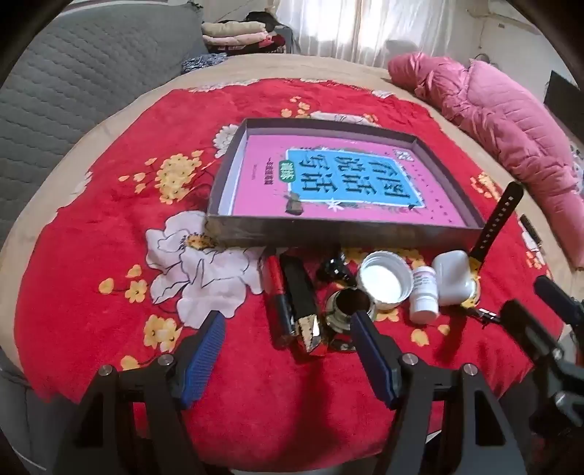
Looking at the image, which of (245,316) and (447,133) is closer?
(245,316)

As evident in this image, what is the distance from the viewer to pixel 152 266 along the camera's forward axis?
175 mm

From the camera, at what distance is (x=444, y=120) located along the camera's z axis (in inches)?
21.88

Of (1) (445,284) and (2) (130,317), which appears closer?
(2) (130,317)

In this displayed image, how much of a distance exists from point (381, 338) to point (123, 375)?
4.34 inches

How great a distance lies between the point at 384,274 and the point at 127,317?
22.8cm

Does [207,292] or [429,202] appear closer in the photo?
[207,292]

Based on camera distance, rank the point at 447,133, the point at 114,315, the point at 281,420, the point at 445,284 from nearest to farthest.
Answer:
the point at 281,420 < the point at 114,315 < the point at 445,284 < the point at 447,133

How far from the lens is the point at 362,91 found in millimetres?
519

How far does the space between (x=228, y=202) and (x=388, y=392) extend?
21.0cm

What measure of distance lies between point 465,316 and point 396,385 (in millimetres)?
168

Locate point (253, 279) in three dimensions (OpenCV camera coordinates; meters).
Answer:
(-0.030, 0.020, 0.181)

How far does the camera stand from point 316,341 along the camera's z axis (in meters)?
0.14

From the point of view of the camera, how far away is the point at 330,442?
4.29 inches

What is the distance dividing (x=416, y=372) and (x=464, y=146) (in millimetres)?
687

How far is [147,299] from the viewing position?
0.16 m

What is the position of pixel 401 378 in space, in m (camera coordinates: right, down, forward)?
(0.041, 0.045, 0.065)

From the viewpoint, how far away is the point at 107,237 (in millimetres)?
185

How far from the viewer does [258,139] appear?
30.5cm

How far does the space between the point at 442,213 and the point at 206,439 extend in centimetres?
33.1

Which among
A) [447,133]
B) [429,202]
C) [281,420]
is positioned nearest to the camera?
[281,420]

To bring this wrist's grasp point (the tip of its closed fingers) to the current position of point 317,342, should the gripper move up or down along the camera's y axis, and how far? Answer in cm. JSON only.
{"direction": "down", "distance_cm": 2.2}

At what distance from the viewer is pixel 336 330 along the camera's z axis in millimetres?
141

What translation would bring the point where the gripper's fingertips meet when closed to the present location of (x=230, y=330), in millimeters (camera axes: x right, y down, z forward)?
(-43, 20, 22)

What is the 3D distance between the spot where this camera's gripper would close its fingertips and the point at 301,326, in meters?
0.02

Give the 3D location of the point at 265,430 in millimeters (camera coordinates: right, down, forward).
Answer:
(-16, 114, 113)

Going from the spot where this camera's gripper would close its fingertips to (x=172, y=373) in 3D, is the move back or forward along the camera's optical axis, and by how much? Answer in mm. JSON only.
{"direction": "back", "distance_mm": 64}
